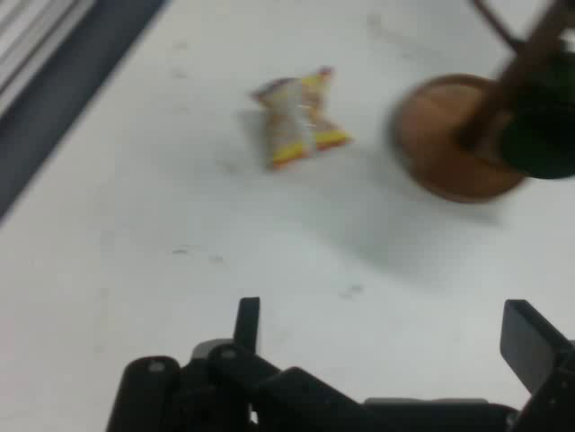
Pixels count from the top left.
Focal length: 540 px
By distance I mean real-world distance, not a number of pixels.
range point (561,182) to point (521,275):
11.8 centimetres
real distance point (235,309) to point (409,124):
25.8 centimetres
point (409,124) range from camera:
55.8 centimetres
